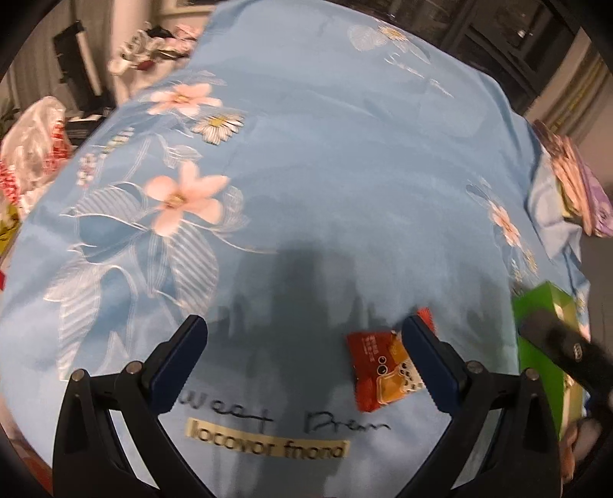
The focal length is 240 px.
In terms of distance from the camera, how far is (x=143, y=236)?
144mm

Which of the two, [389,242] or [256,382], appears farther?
[389,242]

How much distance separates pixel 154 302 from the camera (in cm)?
13.2

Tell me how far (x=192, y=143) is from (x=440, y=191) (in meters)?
0.329

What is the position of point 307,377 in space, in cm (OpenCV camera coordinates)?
(0.0, 8.4, 14.1)

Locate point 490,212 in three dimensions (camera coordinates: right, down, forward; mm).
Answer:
(338, -72, 333)

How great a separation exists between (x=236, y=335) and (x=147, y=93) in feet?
1.211

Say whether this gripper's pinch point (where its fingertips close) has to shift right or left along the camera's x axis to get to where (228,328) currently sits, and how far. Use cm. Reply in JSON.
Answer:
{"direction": "left", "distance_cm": 5.2}

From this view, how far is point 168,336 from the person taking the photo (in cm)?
12.5

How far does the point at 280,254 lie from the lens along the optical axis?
181 mm

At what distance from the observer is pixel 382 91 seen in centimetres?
37.1

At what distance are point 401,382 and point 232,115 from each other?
12.54 inches

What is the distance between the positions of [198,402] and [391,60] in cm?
58.5

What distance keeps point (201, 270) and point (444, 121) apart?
1.761ft

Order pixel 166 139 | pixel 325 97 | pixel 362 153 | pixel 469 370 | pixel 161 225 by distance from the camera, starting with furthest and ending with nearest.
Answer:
pixel 325 97 → pixel 362 153 → pixel 166 139 → pixel 161 225 → pixel 469 370

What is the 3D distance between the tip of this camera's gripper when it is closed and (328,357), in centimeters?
4.7

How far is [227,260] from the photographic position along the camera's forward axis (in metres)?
0.165

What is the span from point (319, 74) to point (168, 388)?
0.486 metres

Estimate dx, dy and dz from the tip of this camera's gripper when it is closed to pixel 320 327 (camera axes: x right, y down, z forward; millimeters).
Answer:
(10, 20, 31)

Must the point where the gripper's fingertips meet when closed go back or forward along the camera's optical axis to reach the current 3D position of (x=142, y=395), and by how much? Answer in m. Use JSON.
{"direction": "back", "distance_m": 0.082}

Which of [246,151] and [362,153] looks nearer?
[246,151]

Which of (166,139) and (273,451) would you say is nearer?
(273,451)

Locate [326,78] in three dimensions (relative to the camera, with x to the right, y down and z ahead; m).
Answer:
(0.037, -0.327, 0.357)

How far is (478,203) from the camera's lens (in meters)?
0.328

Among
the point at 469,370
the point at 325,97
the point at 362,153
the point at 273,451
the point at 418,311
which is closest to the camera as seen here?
the point at 469,370

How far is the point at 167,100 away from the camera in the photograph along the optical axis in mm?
234

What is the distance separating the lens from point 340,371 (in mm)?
148
